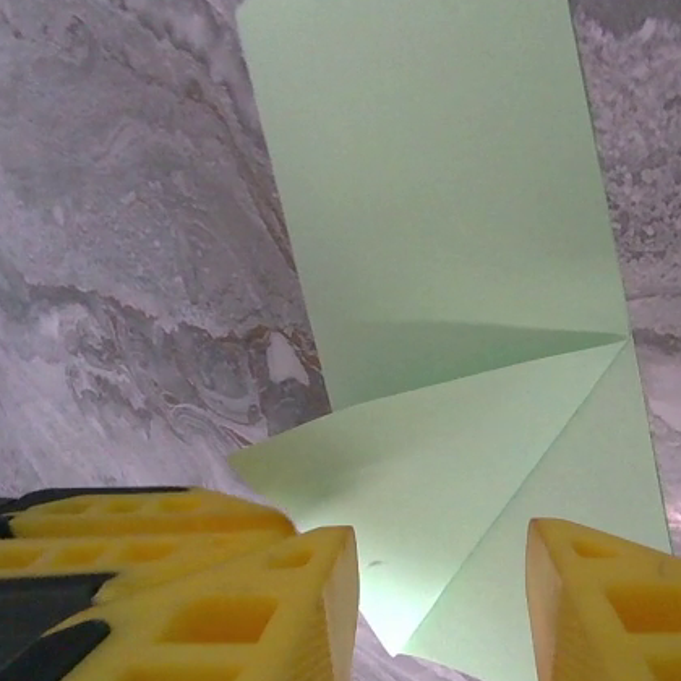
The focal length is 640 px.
Euclidean distance to the pale green paper plane at pixel (x=411, y=52) from fingertips ... 4.1 inches.
